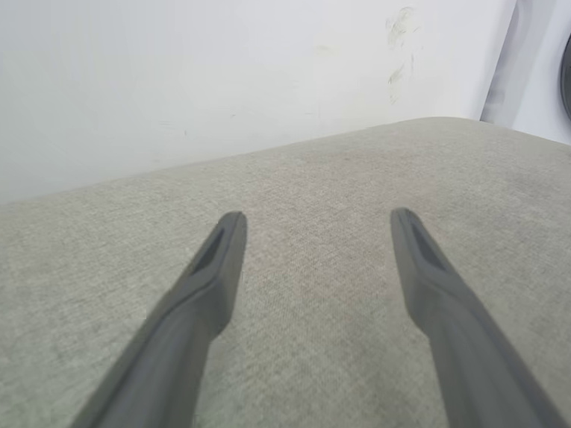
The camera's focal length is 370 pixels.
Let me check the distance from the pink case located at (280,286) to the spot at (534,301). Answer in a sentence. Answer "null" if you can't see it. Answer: null
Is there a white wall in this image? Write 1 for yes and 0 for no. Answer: 1
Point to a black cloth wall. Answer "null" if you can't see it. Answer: null
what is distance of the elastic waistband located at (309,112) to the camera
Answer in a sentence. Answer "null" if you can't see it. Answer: null
